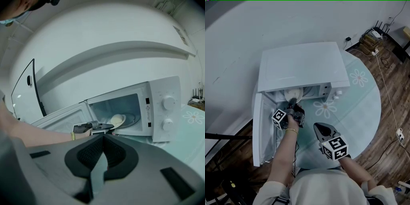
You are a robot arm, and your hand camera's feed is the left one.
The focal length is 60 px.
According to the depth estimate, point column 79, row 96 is 74.3 centimetres from the camera.
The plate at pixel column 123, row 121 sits 32.5 centimetres from the camera.
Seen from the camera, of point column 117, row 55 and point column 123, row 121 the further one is point column 117, row 55.
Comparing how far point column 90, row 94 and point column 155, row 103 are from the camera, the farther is point column 90, row 94.
